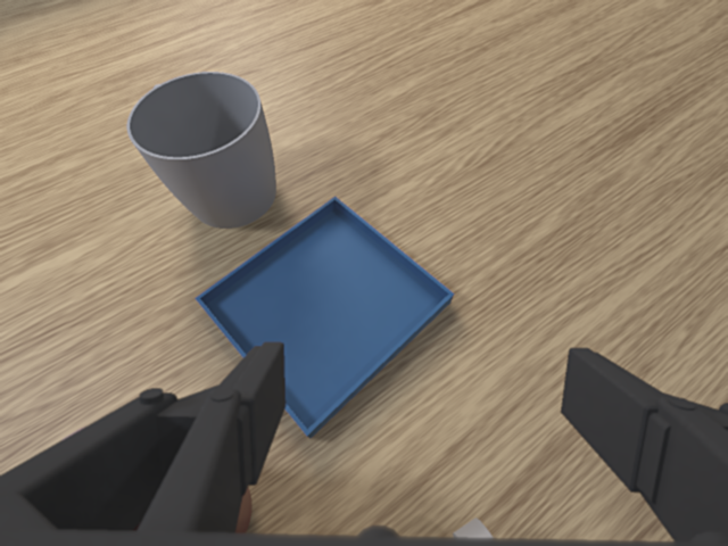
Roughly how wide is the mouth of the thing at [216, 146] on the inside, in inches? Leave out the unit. 3.4
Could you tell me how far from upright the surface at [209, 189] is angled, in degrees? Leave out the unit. 3
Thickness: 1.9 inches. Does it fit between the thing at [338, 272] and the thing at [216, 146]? No
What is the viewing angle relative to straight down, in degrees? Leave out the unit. 30
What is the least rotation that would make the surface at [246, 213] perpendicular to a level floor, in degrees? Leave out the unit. 10
